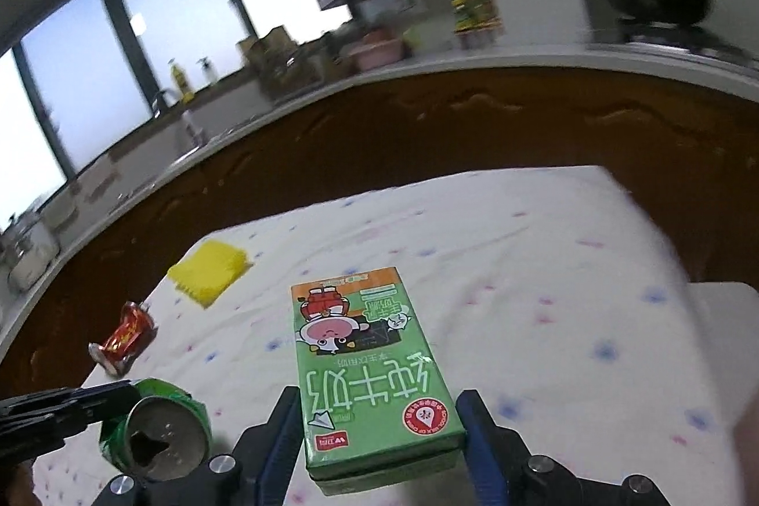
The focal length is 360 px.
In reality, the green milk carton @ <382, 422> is 4.4 cm wide.
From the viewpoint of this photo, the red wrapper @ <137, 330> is 37.7 cm away.
